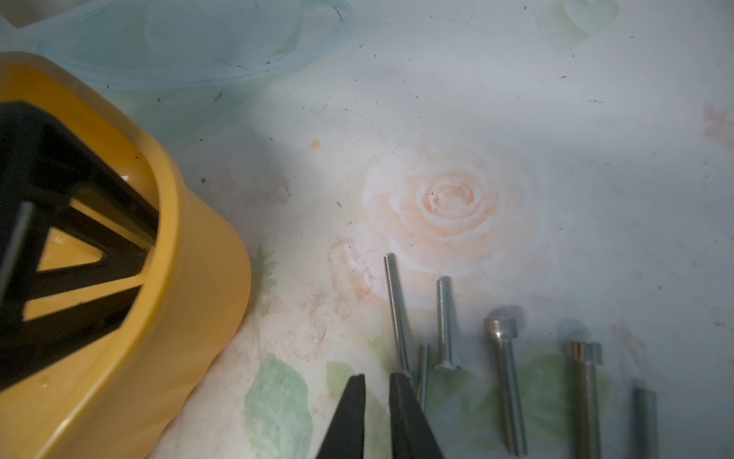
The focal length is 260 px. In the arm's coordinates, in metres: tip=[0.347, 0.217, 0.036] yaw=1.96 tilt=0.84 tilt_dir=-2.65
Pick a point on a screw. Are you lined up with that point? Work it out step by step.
Screw: pixel (447, 365)
Spot straight below the gripper: (378, 377)
Error right in the image: about 0.031 m
Error up in the image: about 0.006 m
Image right, in the arm's axes = (cos(yaw), sin(yaw)) = (cos(1.96), sin(1.96)) = (-0.379, 0.925)
Image up, in the arm's axes = (-sin(yaw), cos(yaw)) = (-0.925, -0.379)
Move = error right * image right + error up * image up = 0.031 * (-0.379, 0.925) + 0.006 * (-0.925, -0.379) = (-0.017, 0.026) m
Goal = tip + move = (0.347, 0.217) + (-0.017, 0.026) = (0.330, 0.243) m
Distance to move = sqrt((-0.017)^2 + 0.026^2) = 0.031 m
Lined up (within 0.02 m)? 0.031 >= 0.02, so no
